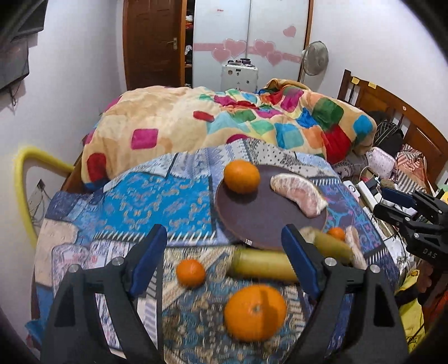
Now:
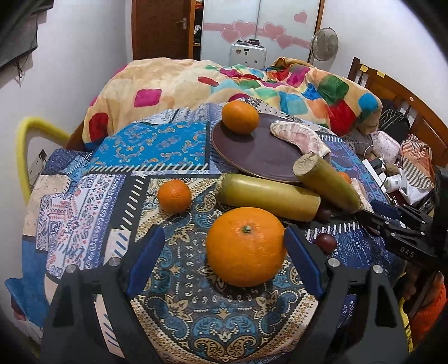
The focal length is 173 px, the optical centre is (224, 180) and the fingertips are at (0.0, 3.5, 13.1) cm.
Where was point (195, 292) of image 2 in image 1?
[217, 344]
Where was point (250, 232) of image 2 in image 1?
[258, 311]
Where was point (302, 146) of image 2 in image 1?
[301, 202]
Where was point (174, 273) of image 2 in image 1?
[199, 332]
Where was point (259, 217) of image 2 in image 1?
[266, 298]
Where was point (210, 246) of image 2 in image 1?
[228, 320]
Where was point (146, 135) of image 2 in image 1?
[151, 198]
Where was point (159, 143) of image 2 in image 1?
[165, 208]
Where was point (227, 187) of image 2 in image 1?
[236, 264]
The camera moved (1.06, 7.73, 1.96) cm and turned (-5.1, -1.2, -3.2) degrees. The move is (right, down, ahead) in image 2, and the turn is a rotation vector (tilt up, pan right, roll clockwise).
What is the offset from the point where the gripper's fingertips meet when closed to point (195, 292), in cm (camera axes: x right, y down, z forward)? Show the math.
Same point in image 1: (217, 344)
Lens distortion: too large to triangulate
Estimated depth ≈ 12.5 cm
Right of the camera ≈ -2.6 cm
Down from the camera ≈ 9.7 cm
Offset = (right, down, depth) - fingertips = (-2.6, 9.7, 12.5) - (0.0, 3.5, 13.1) = (-2.6, 6.2, -0.6) cm
Would closing now pinch that exact spot? no
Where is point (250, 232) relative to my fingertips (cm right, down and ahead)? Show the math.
Same point in image 1: (258, 311)
Lens distortion: too large to triangulate
Estimated depth ≈ 11.7 cm
Right of the camera = (x - centre x) × depth / focal length = (250 - 224) × 11.7 / 173 = 1.8 cm
Down from the camera = (y - centre y) × depth / focal length = (232 - 180) × 11.7 / 173 = 3.5 cm
Offset = (right, down, depth) - fingertips = (1.8, 3.5, 11.7) - (0.0, 3.5, 13.1) = (1.8, 0.0, -1.4) cm
Would closing now pinch that exact spot? yes
